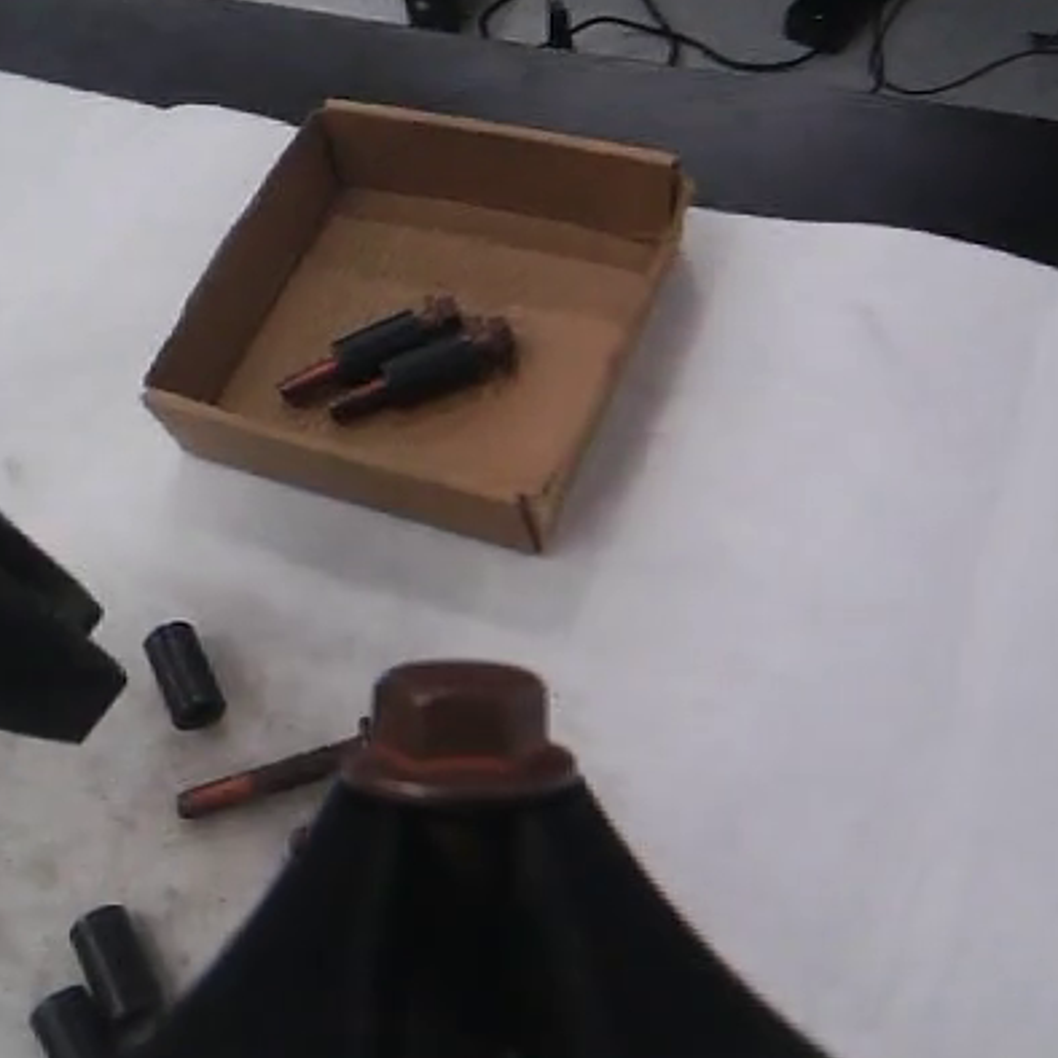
For a two-finger grasp, how wide is the box near (597, 186) (cm)?
16.3 cm
